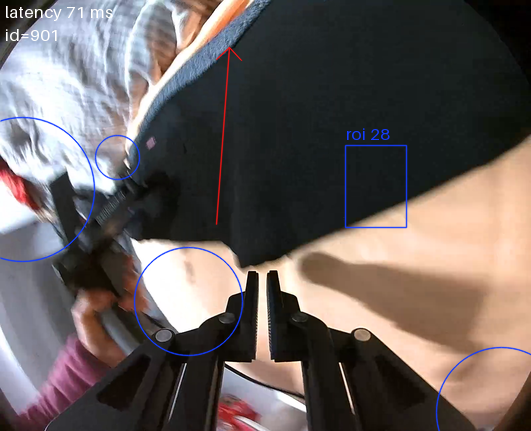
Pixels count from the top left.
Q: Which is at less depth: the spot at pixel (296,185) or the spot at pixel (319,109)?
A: The spot at pixel (319,109).
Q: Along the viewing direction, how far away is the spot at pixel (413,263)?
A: About 8.1 centimeters.
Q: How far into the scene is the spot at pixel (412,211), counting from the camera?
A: About 7.8 centimeters.
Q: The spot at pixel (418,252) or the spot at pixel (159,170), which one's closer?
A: The spot at pixel (418,252).
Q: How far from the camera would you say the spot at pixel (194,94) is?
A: About 14.5 centimeters.
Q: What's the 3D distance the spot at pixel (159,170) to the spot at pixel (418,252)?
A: About 24.0 centimeters.
